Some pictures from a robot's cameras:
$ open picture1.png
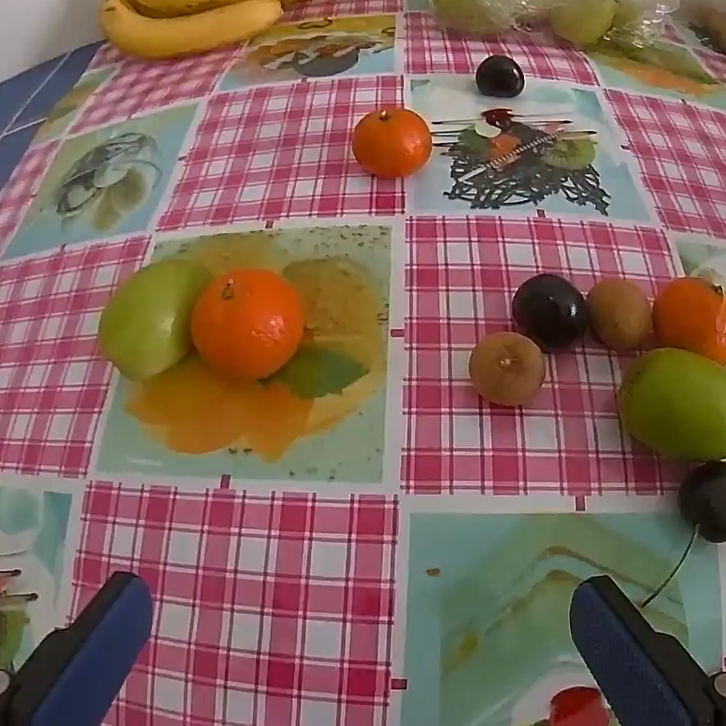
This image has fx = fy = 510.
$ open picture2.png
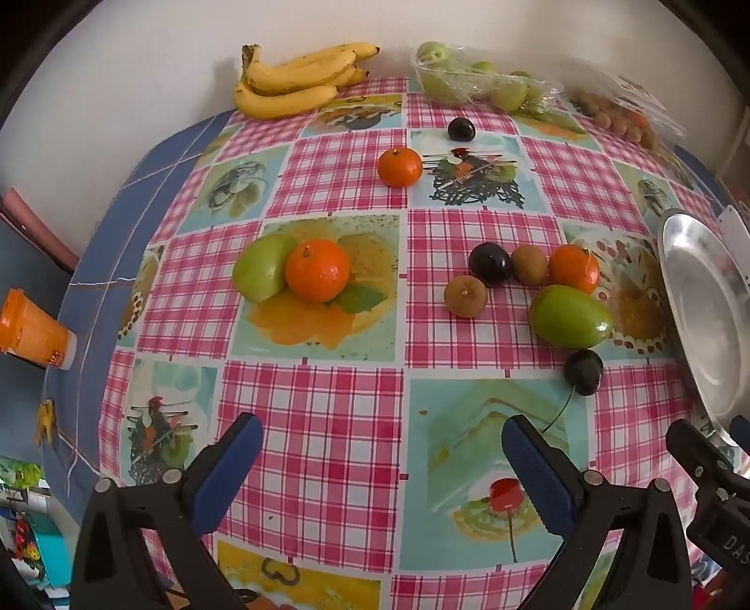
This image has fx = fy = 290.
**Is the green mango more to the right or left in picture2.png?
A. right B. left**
A. right

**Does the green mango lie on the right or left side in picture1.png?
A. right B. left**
A. right

